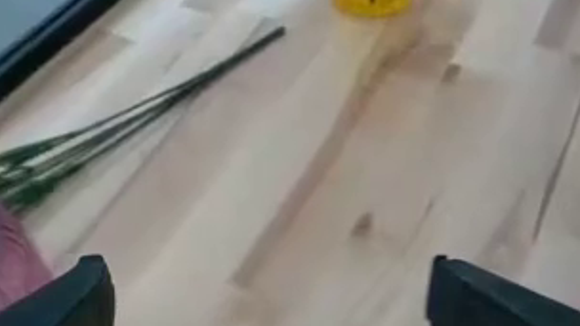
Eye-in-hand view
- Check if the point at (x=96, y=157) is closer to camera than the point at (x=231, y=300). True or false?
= False
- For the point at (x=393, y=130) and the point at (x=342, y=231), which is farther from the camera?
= point at (x=393, y=130)
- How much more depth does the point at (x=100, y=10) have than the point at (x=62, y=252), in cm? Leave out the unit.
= 15.8
